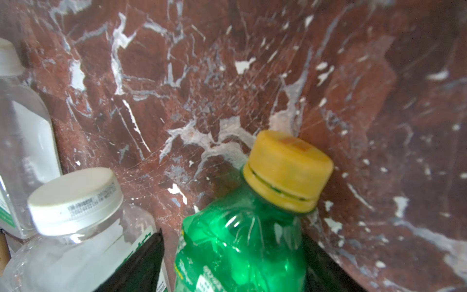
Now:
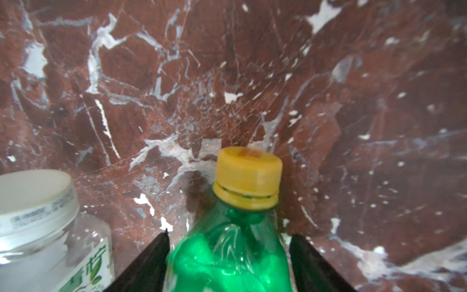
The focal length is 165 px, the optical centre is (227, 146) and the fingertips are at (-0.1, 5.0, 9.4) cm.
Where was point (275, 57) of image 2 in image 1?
[288, 1]
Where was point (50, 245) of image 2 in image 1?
[104, 230]
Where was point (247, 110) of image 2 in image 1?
[263, 77]
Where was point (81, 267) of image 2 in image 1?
[132, 250]
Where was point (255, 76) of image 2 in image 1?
[267, 32]
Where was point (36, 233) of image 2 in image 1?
[89, 220]
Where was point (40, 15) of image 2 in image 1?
[72, 34]
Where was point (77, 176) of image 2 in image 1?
[122, 172]
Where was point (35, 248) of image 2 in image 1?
[92, 231]
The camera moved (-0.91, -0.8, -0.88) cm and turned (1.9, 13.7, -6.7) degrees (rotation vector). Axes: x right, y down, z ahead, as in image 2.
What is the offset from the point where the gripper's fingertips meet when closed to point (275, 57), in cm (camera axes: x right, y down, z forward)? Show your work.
Same point in image 1: (288, 1)
Lens distortion: small
Without the rotation = (288, 1) rotated by (-1.9, -13.7, 6.7) degrees = (260, 24)
Parallax in y = 24 − 57 = -33 px
Pixels from centre = 24 − 146 = -122 px
Depth = (focal length × move down − pixels from centre × move ahead) ÷ parallax = (165 × (-0.8) − (-122) × (-0.88)) ÷ (-33) = (-132 − 107.36) ÷ (-33) = -239.36 ÷ (-33) = 7.3 cm
Right of the camera ≈ 2.1 cm
Down from the camera ≈ -3.7 cm
Offset = (right, down, depth) − fingertips = (2.1, -3.7, 7.3) − (-0.1, 5.0, 9.4) = (2.2, -8.7, -2.1) cm
Would the fingertips close on that exact spot? no
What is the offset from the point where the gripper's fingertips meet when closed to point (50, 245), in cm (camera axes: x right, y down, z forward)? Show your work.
Same point in image 1: (104, 230)
Lens distortion: small
Without the rotation = (104, 230) rotated by (-1.9, -13.7, 6.7) degrees = (10, 239)
Parallax in x = 10 − 50 = -40 px
Pixels from centre = 10 − 227 = -217 px
Depth = (focal length × move right − pixels from centre × move ahead) ÷ parallax = (165 × (-0.91) − (-217) × (-0.88)) ÷ (-40) = (-150.15 − 190.96) ÷ (-40) = -341.11 ÷ (-40) = 8.5 cm
Right of the camera ≈ -9.2 cm
Down from the camera ≈ 4.8 cm
Offset = (right, down, depth) − fingertips = (-9.2, 4.8, 8.5) − (-0.1, 5.0, 9.4) = (-9.1, -0.2, -0.9) cm
Would the fingertips close on that exact spot? no
